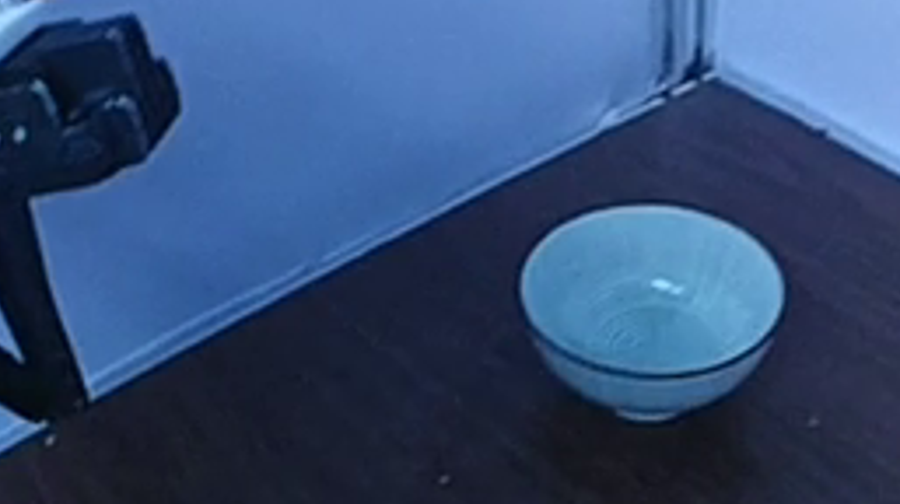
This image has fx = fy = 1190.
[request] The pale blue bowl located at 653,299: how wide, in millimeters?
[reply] Around 106 mm across.
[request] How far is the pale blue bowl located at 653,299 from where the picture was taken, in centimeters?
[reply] Approximately 53.1 cm.
